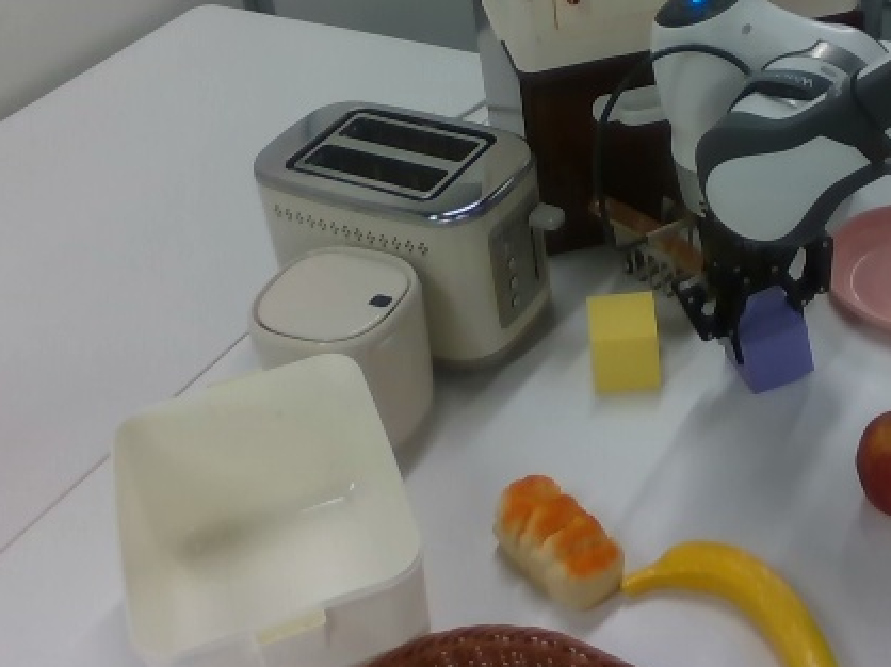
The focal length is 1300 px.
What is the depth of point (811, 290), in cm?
110.8
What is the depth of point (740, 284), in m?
1.061
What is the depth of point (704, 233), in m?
1.037
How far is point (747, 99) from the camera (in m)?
0.874
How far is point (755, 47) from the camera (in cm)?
90.8
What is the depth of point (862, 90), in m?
0.771
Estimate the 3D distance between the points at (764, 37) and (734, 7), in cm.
2.9
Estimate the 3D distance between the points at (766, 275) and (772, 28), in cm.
25.6
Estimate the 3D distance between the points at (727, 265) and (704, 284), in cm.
3.9
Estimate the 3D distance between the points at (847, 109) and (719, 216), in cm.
12.8
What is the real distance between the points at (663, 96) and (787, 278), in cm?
21.9
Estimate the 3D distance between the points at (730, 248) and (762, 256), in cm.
2.7
